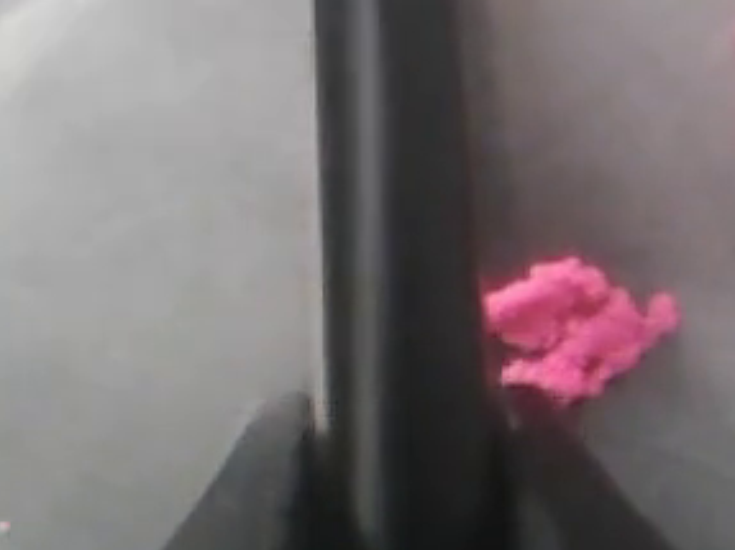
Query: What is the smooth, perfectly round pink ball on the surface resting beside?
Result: The pink item is not a smooth, round ball but an irregular, crumbly lump, and it lies beside a long dark object.
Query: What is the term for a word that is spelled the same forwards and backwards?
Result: A palindrome
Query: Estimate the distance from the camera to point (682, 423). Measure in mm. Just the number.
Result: 124
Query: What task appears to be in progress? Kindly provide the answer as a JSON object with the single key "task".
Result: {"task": "gripping or approaching a long dark object"}
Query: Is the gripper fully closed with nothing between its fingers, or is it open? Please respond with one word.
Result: Open
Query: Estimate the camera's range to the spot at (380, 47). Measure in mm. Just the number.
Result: 111
